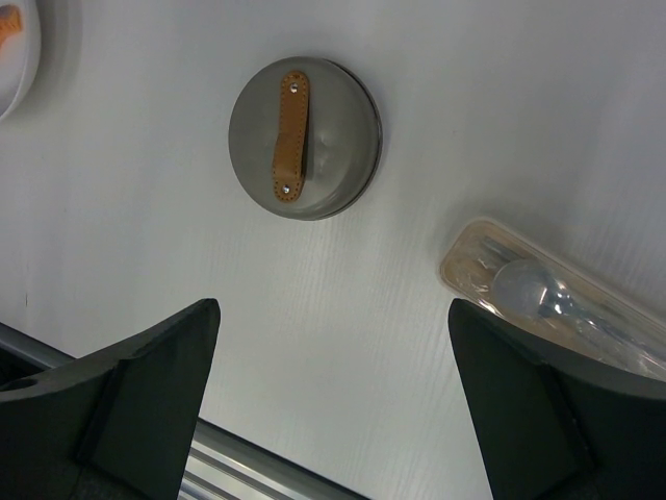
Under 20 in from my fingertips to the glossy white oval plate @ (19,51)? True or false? true
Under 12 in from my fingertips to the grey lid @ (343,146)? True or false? true
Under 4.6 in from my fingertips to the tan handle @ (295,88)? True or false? false
